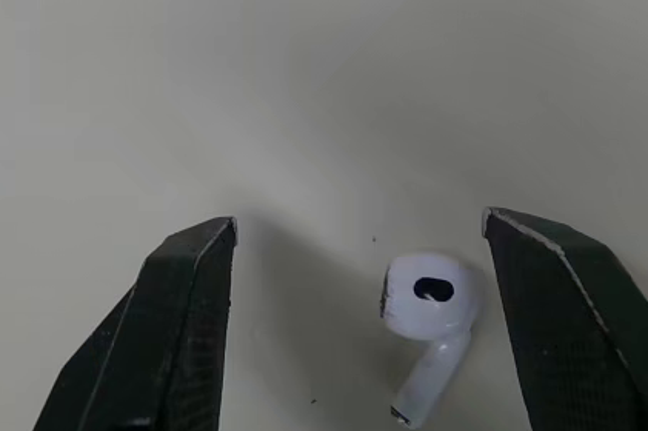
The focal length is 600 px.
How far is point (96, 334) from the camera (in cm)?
6.8
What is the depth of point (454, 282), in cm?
9.9
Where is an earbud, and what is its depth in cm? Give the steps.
Pixel: (428, 302)
Edge pixels: (404, 424), (440, 255)
Span in pixels = sqrt((440 - 404)^2 + (424 - 255)^2) = 173 px
Real span ≈ 2.8 cm
Depth = focal length * real span / span in pixels = 600 * 2.8 / 173 = 9.7 cm
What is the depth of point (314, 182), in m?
0.109
